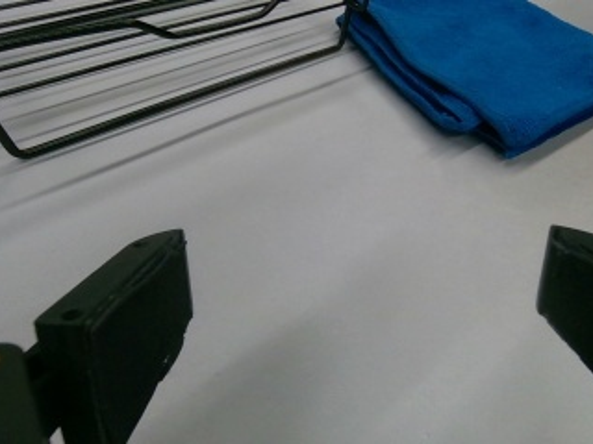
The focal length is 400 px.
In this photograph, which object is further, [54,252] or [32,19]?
[32,19]

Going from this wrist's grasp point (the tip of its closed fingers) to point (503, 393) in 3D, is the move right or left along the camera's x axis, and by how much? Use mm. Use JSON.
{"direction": "right", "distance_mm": 56}

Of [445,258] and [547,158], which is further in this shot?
[547,158]

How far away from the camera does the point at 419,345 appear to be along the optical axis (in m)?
0.147

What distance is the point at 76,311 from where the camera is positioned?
6.6 cm

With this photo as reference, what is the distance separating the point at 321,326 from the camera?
151mm

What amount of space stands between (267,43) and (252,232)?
6.09 inches

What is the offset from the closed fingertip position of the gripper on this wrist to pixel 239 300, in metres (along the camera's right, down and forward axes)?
(-0.038, 0.023, 0.043)

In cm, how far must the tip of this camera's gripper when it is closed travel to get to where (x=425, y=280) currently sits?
6.6

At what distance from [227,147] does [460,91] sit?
13.3 cm

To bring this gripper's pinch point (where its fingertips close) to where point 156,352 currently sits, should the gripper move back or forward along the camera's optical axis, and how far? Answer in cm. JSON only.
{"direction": "back", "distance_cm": 3.2}

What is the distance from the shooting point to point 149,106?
0.220m

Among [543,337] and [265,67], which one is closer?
[543,337]

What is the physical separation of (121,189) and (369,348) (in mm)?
128

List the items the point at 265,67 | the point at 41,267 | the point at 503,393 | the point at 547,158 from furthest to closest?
the point at 265,67, the point at 547,158, the point at 41,267, the point at 503,393

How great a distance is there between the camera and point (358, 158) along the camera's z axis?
207mm

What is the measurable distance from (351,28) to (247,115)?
10.8 centimetres

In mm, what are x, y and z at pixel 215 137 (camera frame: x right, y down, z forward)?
(-41, -43, 210)

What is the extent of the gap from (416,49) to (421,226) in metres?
0.129

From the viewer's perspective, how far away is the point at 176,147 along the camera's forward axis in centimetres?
20.4

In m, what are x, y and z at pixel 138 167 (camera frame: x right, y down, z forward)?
(-0.074, -0.026, 0.195)

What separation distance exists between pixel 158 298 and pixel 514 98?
0.741 ft

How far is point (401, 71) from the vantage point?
9.45 inches

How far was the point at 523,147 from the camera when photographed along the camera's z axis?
0.211 metres

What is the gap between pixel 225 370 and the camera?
0.139m

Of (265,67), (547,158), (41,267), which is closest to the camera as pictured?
(41,267)

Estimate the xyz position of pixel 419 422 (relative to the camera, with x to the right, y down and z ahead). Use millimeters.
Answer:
(41, 67, 131)
